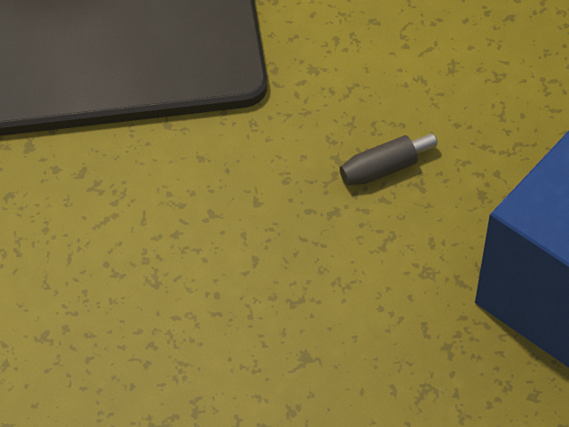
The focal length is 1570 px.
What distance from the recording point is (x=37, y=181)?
607 mm

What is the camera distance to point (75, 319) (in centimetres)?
57.2

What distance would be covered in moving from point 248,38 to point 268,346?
0.452ft

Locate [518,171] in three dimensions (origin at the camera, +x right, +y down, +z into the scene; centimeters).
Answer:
(9.0, -1.6, 60.6)

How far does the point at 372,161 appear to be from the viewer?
0.60 meters

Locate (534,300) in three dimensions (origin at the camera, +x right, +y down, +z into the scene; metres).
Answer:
(0.086, 0.030, 0.542)

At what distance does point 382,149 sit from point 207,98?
2.89 inches

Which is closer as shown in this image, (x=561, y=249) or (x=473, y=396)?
(x=561, y=249)

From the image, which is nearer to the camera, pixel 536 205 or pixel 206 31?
pixel 536 205

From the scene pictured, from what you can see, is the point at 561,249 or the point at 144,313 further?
the point at 144,313

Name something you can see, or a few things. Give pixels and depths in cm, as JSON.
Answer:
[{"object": "plug", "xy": [385, 159], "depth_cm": 59.7}]

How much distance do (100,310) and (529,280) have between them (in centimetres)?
15.5

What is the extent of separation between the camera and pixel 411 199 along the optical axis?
0.60 metres

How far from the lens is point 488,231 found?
533 millimetres

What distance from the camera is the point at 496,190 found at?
0.60 meters

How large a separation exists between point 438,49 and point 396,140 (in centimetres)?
5.9

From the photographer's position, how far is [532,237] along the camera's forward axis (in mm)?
519

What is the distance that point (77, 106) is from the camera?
616 mm
